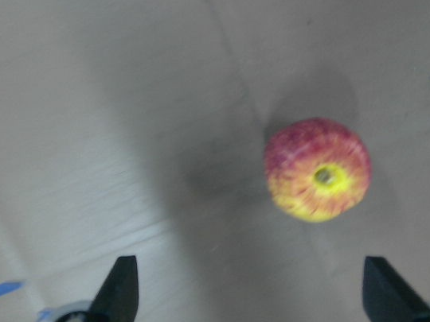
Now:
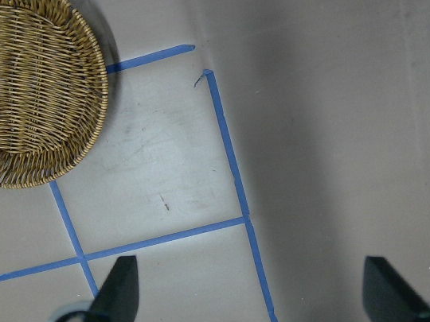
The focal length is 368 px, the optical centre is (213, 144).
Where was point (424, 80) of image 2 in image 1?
hidden
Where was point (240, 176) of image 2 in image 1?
out of view
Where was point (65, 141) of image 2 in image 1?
out of view
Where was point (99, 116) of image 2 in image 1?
out of view
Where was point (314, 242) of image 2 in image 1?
out of view
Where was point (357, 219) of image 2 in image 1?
out of view
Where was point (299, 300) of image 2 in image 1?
out of view
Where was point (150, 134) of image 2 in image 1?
out of view
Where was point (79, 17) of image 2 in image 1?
out of view
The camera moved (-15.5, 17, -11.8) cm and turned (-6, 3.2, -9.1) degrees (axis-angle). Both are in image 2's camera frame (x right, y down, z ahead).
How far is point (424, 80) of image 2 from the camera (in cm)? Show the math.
Same point in image 1: hidden, so can't triangulate
Depth by eye ~ 45.2 cm
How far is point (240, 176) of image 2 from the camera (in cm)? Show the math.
Same point in image 1: out of view, so can't triangulate
Depth by eye ~ 47.9 cm
